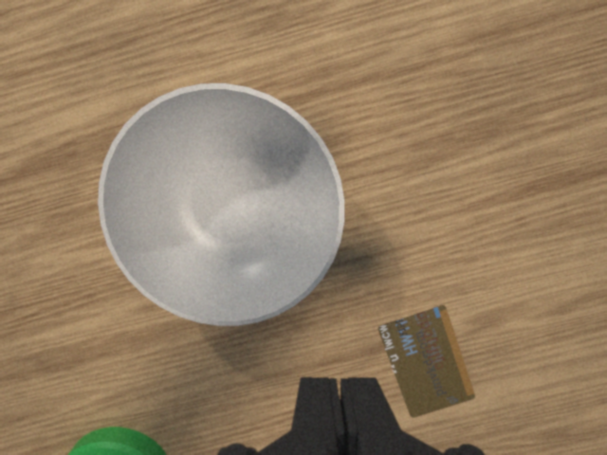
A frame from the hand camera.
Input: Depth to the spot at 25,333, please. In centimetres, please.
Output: approx. 32.2 cm
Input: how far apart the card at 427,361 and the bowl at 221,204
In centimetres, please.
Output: approx. 19.8 cm
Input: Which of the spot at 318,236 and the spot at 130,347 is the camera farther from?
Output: the spot at 130,347
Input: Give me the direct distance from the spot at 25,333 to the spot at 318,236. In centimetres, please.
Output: approx. 24.4 cm
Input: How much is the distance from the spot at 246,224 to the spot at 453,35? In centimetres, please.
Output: approx. 18.7 cm
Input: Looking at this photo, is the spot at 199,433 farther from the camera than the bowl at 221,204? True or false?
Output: true
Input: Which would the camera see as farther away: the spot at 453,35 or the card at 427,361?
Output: the card at 427,361
